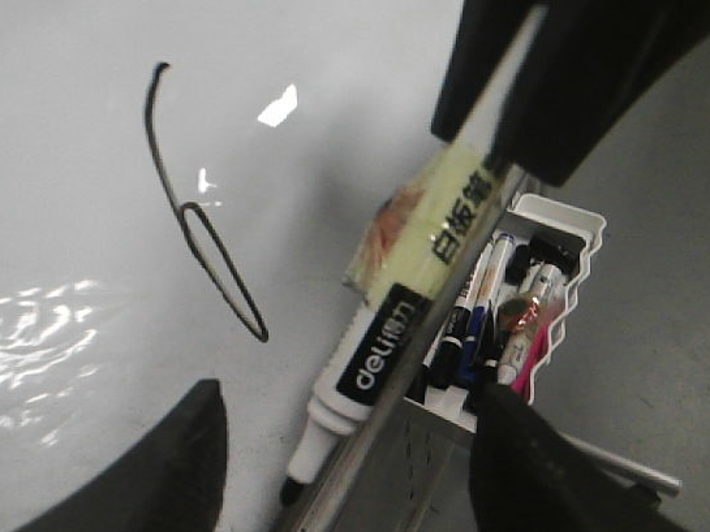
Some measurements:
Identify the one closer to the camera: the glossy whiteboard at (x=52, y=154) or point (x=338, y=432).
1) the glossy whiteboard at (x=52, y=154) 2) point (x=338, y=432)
2
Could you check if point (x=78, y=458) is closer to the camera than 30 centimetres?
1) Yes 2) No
1
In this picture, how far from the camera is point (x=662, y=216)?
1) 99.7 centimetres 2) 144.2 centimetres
2
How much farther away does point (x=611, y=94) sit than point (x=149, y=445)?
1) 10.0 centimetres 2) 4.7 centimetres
2
